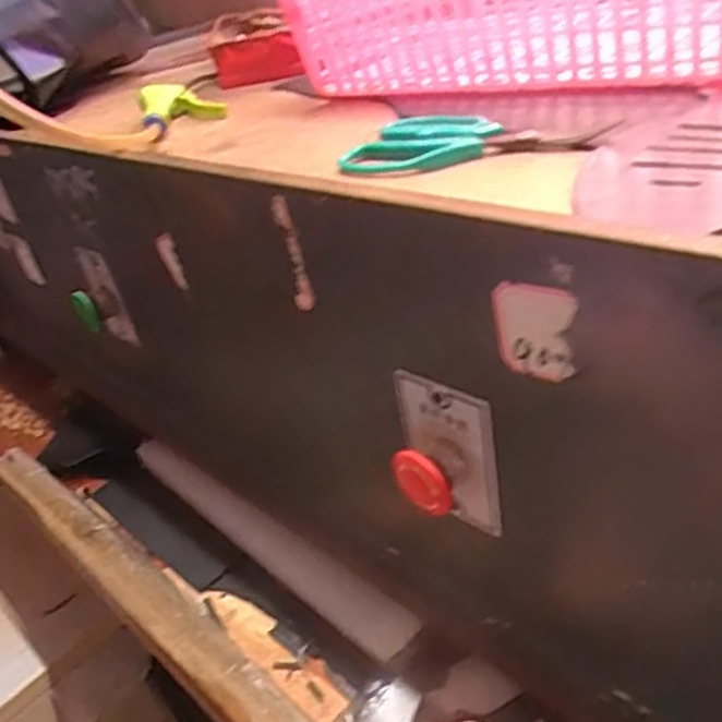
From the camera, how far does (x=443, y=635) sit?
47.0 cm

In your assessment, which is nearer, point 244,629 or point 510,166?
point 510,166

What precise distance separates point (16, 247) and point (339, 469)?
0.479 m

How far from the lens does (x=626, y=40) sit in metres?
0.444

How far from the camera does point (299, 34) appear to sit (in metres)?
0.571

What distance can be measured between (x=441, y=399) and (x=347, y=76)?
13.41 inches

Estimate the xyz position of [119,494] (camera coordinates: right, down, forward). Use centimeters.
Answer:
(-24.4, 13.5, 72.3)

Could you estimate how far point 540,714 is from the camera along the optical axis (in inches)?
16.52

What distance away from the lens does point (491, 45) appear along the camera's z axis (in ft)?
1.636

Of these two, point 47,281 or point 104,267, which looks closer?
point 104,267

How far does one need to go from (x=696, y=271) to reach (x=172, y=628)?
1.480ft

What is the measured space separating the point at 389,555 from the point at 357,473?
0.389ft

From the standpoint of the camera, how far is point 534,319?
0.298 metres

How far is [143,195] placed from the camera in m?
0.521

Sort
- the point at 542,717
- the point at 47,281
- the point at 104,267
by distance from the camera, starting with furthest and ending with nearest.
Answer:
the point at 47,281 → the point at 104,267 → the point at 542,717

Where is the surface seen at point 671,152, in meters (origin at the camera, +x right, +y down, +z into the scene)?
(0.149, -0.100, 0.343)

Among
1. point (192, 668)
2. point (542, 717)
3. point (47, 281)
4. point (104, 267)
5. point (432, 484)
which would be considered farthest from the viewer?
point (47, 281)

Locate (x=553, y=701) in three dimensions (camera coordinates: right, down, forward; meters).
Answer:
(0.113, 0.200, 0.421)

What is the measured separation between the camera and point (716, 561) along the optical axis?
0.293 m

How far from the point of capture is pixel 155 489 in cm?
70.7

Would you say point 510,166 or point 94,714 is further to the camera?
point 94,714

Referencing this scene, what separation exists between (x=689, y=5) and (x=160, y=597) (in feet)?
1.779

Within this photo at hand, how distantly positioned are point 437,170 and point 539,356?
14.8 centimetres
